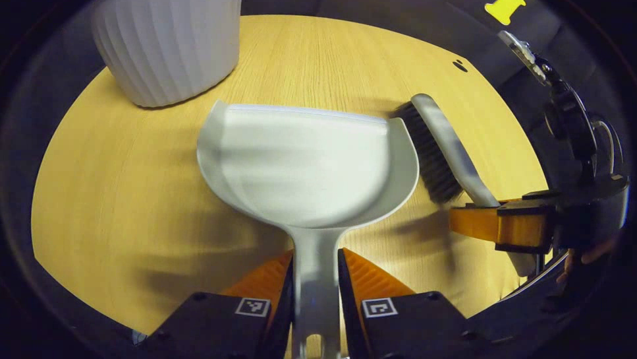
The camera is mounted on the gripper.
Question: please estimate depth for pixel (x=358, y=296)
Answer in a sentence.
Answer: The distance between the camera and pixel (x=358, y=296) comes out to 3.3 inches.

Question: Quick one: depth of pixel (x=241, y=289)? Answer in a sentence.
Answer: The z-distance from the camera to pixel (x=241, y=289) is 3.4 inches.

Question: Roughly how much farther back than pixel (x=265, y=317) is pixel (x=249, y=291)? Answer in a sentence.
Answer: The range offset of pixel (x=249, y=291) beyond pixel (x=265, y=317) is 1.0 inches.

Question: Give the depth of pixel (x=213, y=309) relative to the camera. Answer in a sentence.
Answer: Along the camera's viewing axis, pixel (x=213, y=309) is 2.4 inches out.

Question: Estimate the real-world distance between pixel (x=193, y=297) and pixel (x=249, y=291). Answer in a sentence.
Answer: The real-world distance between pixel (x=193, y=297) and pixel (x=249, y=291) is approximately 1.1 inches.

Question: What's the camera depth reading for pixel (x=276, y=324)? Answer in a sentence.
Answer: In this image, the depth of pixel (x=276, y=324) is roughly 2.6 inches.

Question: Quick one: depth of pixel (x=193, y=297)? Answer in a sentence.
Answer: The camera sees pixel (x=193, y=297) at a depth of 2.6 inches.

